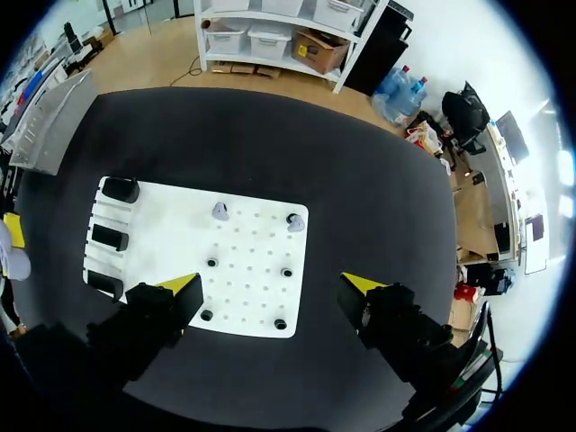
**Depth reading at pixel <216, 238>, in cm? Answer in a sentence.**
Relative to the camera, pixel <216, 238> sits at a depth of 19.9 centimeters.

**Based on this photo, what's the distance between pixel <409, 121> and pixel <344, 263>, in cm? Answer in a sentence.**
Taking depth into account, pixel <409, 121> and pixel <344, 263> are 173.5 centimeters apart.

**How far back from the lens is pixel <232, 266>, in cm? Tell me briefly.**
Pixel <232, 266> is at a depth of 19.4 centimeters.

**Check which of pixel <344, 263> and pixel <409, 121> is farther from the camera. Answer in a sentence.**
Of pixel <344, 263> and pixel <409, 121>, the one sitting further away is pixel <409, 121>.

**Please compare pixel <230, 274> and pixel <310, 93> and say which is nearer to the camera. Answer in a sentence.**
Of pixel <230, 274> and pixel <310, 93>, the shallower in depth is pixel <230, 274>.

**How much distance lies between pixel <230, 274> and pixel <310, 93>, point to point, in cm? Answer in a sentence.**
A string stretched from pixel <230, 274> to pixel <310, 93> would measure 151.7 centimeters.

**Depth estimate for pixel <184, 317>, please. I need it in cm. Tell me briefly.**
Judging by eye, pixel <184, 317> is 7.3 centimeters from the camera.

